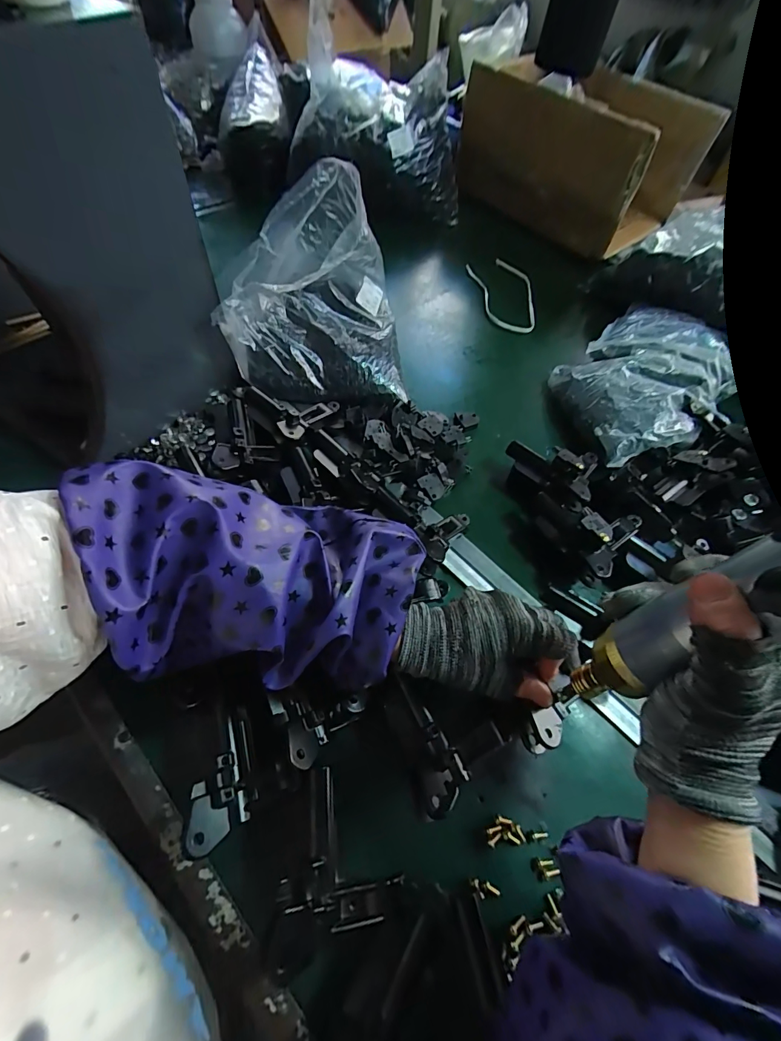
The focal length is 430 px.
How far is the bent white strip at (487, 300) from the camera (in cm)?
64.6
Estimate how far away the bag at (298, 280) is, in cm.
44.2
